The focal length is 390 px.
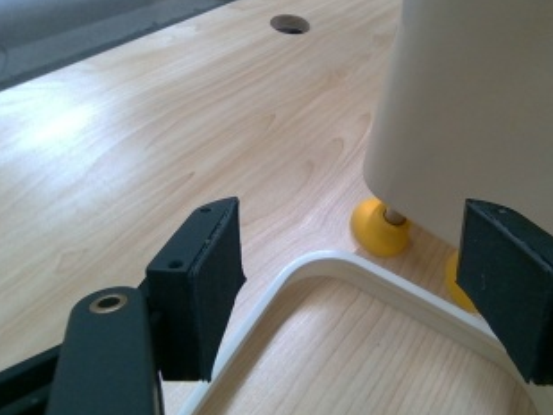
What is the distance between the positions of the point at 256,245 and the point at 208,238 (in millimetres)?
185

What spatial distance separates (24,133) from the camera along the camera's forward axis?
32.8 cm

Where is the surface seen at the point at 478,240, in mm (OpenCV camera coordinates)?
(48, 8, 88)

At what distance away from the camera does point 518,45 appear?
115mm

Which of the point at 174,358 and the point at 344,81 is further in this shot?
the point at 344,81

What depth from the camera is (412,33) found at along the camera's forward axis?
141 mm

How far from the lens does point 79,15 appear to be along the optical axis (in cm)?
173.3

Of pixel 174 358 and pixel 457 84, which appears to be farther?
pixel 457 84

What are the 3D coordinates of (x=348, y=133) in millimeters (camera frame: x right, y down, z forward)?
(66, -68, 350)

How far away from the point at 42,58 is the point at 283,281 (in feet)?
5.49

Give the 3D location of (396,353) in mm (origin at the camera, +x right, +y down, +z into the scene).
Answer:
(72, 88, 227)

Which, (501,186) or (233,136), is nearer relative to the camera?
(501,186)

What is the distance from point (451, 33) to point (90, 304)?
134 mm

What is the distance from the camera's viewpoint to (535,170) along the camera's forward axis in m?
0.14

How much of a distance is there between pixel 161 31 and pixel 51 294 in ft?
1.03

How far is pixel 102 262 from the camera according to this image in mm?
258

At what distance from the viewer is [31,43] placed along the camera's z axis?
157.6 centimetres

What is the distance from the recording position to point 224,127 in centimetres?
34.5

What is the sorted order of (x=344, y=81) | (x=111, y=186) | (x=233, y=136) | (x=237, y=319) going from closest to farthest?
(x=237, y=319), (x=111, y=186), (x=233, y=136), (x=344, y=81)

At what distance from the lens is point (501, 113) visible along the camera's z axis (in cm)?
13.3

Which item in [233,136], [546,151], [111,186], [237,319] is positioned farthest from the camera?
[233,136]

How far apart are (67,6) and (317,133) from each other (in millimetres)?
1881

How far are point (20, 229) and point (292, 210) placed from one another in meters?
0.18
